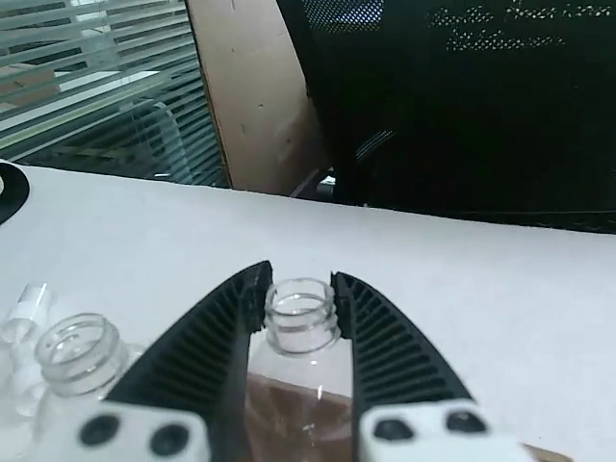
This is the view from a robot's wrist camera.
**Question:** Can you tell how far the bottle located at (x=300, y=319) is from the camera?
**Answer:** 13.2 centimetres

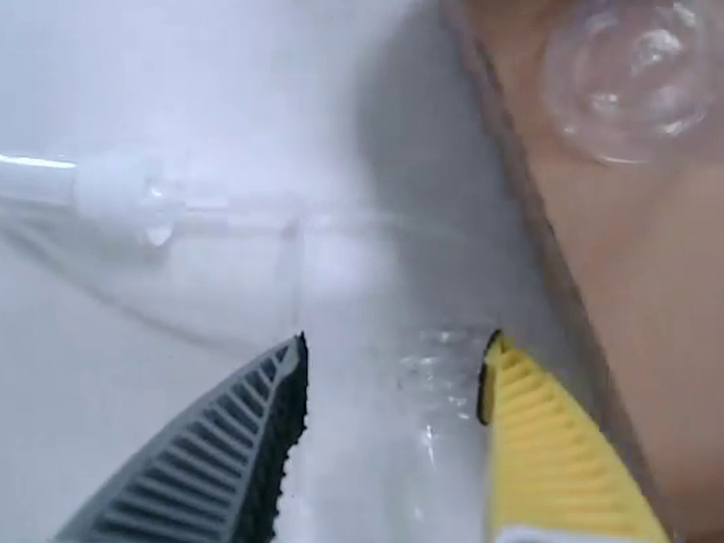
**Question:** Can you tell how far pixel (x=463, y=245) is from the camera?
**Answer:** 15.2 centimetres

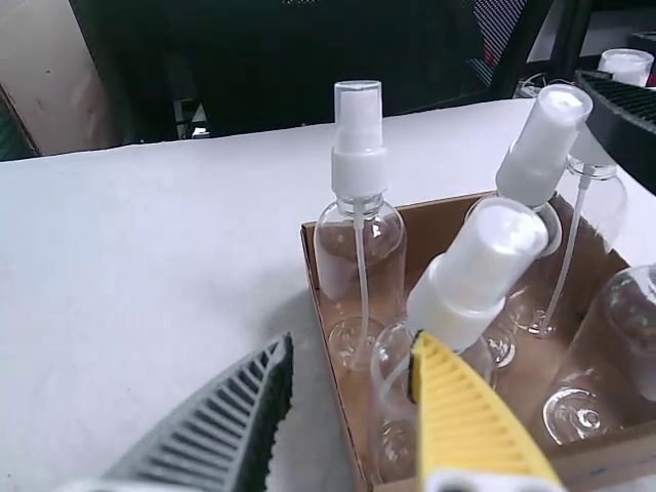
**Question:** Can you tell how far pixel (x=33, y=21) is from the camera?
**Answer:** 105.7 centimetres

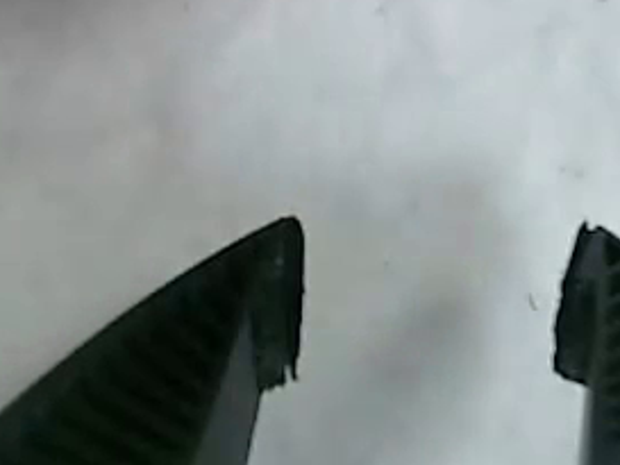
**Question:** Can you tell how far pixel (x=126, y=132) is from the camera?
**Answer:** 16.0 centimetres

